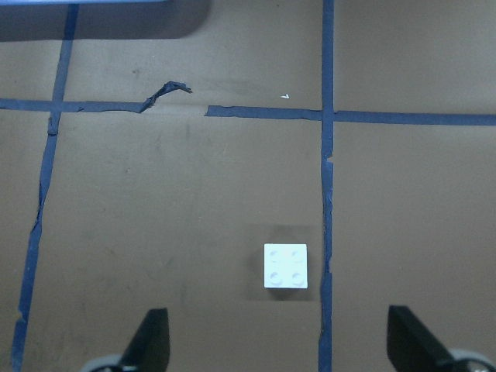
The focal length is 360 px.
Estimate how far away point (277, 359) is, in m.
0.27
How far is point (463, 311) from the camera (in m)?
0.27
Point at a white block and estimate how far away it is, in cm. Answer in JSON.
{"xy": [284, 260], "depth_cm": 26.6}
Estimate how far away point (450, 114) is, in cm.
30.6
